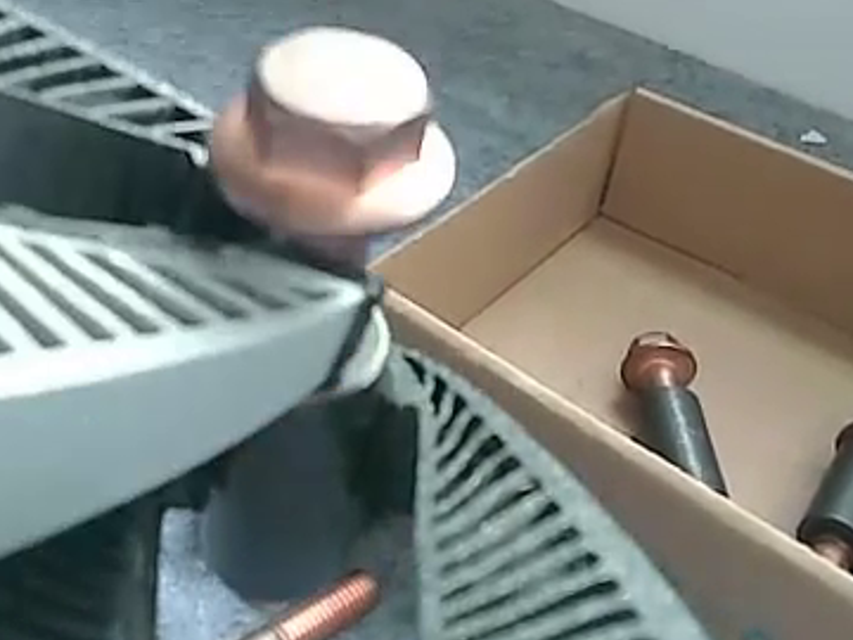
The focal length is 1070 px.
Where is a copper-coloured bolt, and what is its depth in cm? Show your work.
Pixel: (662, 363)
Opposite edges: (643, 424), (700, 410)
Size in pixels = √((700 − 643)² + (424 − 410)²) = 59 px
Physical size ≈ 1.5 cm
Distance from the camera = focal length × physical size / size in pixels = 1070 × 1.5 / 59 = 27.2 cm
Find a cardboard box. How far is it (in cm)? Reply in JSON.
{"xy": [830, 299], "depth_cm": 33.8}
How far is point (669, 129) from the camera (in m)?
0.351
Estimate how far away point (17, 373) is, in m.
0.067
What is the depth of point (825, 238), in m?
0.331
